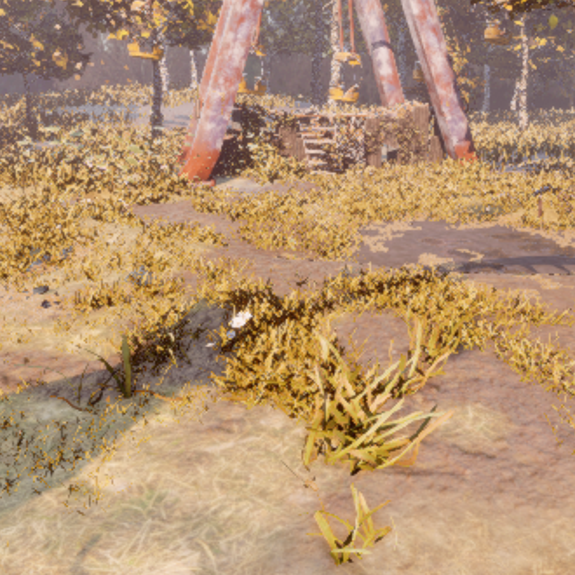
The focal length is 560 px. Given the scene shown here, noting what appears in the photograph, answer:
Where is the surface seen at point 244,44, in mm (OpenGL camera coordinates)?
(-1889, 11575, -26615)

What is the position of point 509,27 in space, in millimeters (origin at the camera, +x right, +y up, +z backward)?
(22322, 26122, -52379)

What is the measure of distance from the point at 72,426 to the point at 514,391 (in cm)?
576

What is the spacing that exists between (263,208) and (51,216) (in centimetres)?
665

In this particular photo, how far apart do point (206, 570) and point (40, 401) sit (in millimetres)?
4018

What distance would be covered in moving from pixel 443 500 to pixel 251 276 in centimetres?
738

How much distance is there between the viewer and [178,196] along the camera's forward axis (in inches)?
905

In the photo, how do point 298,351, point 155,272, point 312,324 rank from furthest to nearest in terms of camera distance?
point 155,272 > point 312,324 > point 298,351

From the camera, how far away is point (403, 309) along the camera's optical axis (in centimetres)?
1022

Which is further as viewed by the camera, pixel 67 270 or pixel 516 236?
pixel 516 236

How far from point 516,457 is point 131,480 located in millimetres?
4212

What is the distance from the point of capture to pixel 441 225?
791 inches

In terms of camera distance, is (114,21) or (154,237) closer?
(154,237)

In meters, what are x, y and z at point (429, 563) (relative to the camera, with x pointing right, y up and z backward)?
(1.28, -2.44, -4.89)

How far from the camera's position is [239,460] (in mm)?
6447

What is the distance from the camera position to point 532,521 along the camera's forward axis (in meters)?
5.22

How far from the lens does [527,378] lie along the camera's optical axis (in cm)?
765

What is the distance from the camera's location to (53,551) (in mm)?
5341

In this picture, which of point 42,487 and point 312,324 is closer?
point 42,487

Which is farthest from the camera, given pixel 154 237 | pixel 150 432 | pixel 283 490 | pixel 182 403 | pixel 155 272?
pixel 154 237

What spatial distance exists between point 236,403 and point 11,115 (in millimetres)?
51643

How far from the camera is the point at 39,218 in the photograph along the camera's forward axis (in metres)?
18.2

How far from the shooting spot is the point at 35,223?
1830 cm
